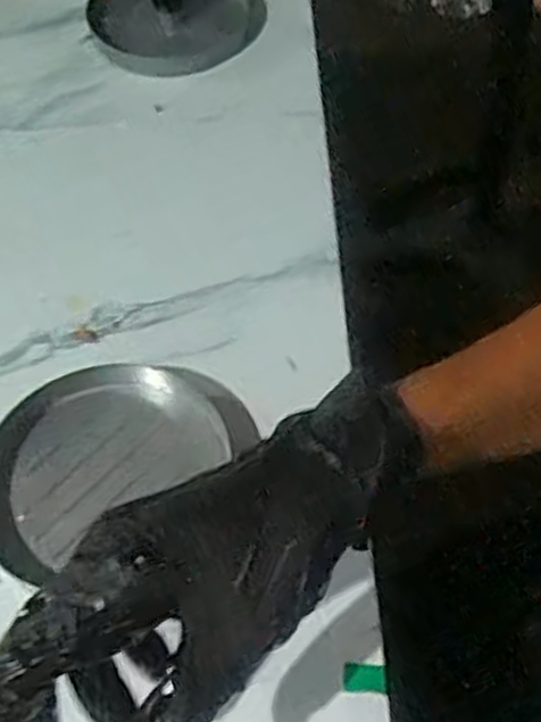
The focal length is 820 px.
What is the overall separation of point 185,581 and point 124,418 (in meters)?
0.17

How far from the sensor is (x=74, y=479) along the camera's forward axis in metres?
0.40

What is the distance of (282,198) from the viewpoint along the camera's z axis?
49.2 cm

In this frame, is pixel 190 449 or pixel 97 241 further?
pixel 97 241

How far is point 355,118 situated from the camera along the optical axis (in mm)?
527

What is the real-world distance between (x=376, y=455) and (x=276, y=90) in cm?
34.6

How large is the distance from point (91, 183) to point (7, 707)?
0.34 m

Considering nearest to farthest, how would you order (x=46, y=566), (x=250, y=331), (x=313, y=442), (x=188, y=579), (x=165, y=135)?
(x=188, y=579)
(x=313, y=442)
(x=46, y=566)
(x=250, y=331)
(x=165, y=135)

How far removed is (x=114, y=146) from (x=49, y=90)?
0.229ft

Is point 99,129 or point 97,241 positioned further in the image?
point 99,129

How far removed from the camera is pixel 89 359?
44.0 cm

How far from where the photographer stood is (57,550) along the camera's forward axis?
382mm

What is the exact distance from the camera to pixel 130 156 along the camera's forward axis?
20.57 inches

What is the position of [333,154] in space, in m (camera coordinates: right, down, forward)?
(0.040, -0.128, 0.515)

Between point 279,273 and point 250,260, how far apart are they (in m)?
0.02

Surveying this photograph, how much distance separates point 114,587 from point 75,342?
0.705ft

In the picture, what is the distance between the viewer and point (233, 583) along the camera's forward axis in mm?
260

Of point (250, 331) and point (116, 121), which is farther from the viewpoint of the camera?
point (116, 121)

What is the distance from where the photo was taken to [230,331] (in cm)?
44.4

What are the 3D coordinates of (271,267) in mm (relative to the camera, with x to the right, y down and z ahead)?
(1, -52, 467)

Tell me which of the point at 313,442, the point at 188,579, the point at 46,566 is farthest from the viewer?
the point at 46,566

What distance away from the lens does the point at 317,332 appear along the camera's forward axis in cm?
44.5

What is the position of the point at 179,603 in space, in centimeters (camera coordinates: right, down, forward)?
(-2.8, 7.5, 25.6)
